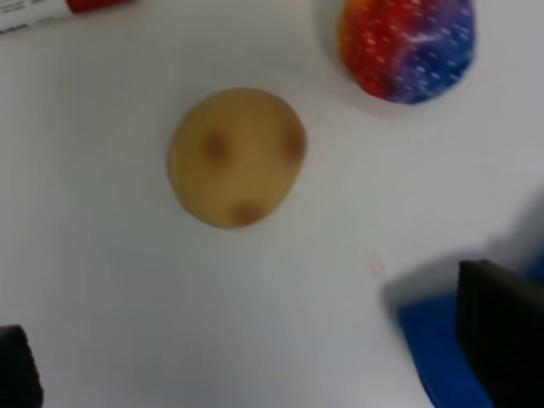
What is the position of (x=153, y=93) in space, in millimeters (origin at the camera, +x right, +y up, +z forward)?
(-71, 69, 315)

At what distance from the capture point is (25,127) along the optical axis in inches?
12.49

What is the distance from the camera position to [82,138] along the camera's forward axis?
316 mm

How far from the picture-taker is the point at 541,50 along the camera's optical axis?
30.7cm

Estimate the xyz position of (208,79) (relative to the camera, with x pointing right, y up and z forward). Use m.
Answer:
(-0.037, 0.078, 0.315)

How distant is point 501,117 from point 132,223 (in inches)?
9.14

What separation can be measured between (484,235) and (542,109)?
82 mm

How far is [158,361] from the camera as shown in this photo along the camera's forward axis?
0.321 meters

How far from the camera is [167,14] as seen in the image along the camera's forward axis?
0.314m

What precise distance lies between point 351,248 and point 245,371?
0.101 m

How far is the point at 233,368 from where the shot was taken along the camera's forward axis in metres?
0.319

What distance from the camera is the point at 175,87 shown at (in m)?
0.316

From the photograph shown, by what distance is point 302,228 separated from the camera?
0.315 m

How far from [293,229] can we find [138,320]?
11.2 centimetres

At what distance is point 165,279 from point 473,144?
205mm

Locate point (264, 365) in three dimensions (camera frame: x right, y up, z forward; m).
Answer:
(-0.003, -0.098, 0.319)

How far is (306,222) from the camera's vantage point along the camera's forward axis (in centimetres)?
31.5

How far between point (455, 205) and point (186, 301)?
17.4cm
